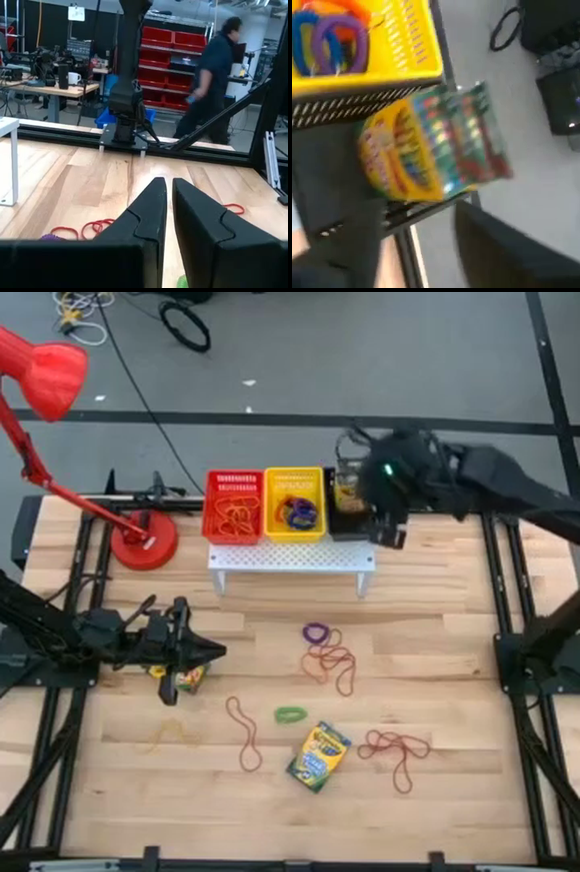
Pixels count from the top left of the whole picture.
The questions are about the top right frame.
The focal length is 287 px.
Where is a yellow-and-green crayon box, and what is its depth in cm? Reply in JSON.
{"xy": [431, 150], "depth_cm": 18.9}
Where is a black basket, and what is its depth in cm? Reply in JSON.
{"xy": [316, 168], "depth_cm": 24.1}
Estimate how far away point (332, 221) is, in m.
0.241
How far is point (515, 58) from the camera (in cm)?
205.1
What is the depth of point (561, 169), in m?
2.187
